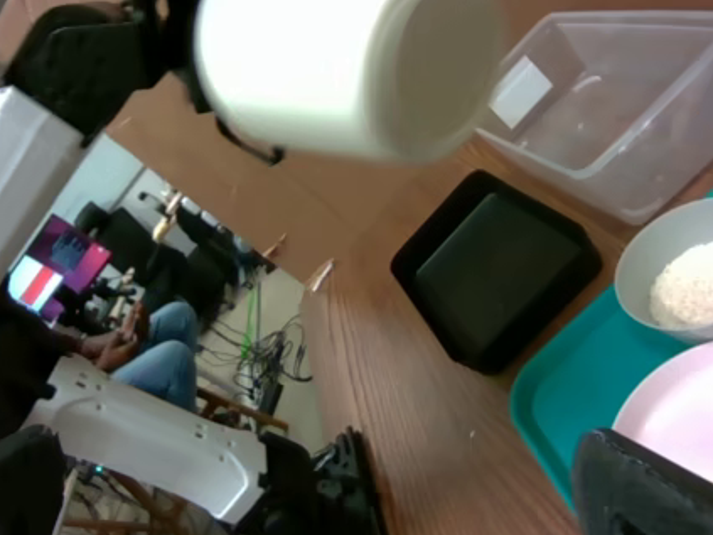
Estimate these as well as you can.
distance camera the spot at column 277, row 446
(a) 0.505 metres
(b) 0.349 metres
(a)
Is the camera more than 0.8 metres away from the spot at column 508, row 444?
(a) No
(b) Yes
(a)
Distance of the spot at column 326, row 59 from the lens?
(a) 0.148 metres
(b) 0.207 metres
(a)
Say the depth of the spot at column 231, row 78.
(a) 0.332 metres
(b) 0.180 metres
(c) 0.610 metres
(b)
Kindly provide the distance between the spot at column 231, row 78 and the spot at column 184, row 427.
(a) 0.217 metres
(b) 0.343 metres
(b)
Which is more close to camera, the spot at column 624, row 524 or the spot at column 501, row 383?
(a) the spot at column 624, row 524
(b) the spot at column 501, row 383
(a)
